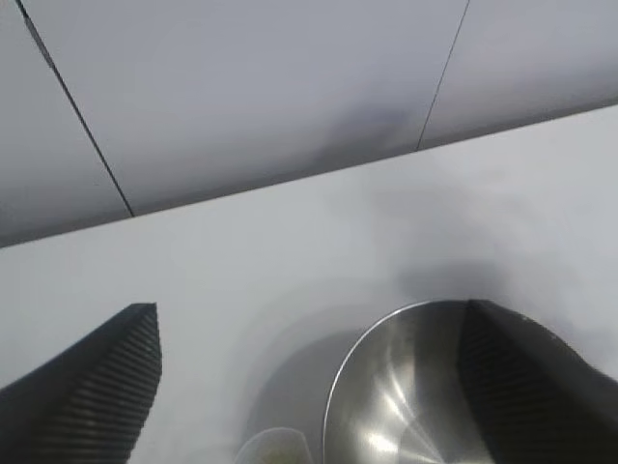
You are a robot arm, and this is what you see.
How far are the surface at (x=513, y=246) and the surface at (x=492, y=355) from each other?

43.8 centimeters

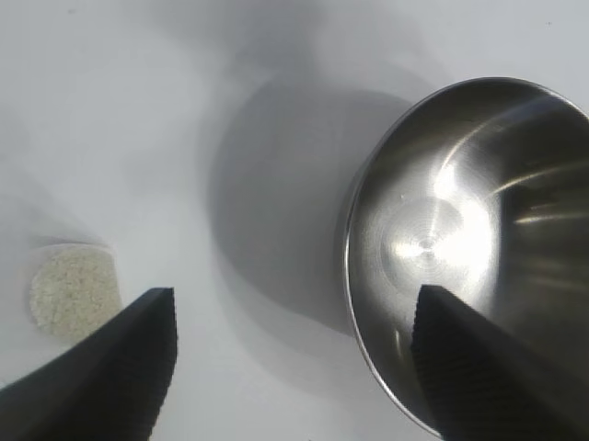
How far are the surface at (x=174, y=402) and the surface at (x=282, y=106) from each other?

21.0 centimeters

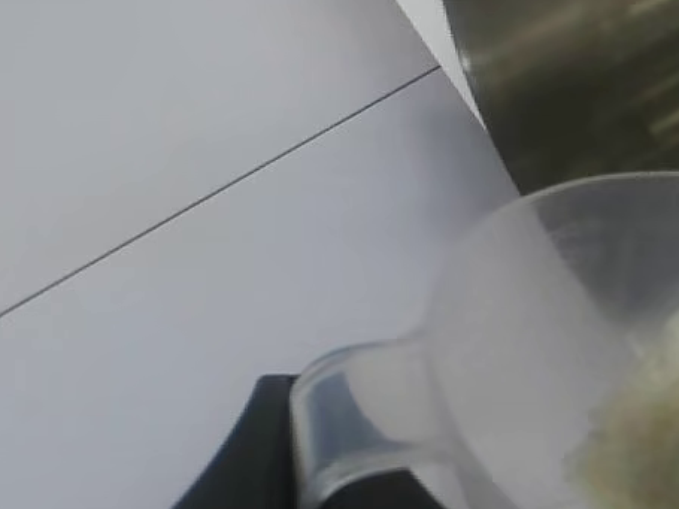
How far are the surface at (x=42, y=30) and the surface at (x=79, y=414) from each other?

26.0 centimeters

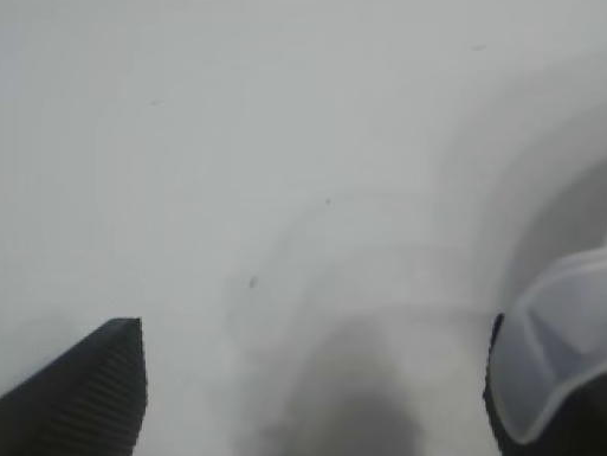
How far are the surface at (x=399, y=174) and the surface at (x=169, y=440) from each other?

11.2 centimeters

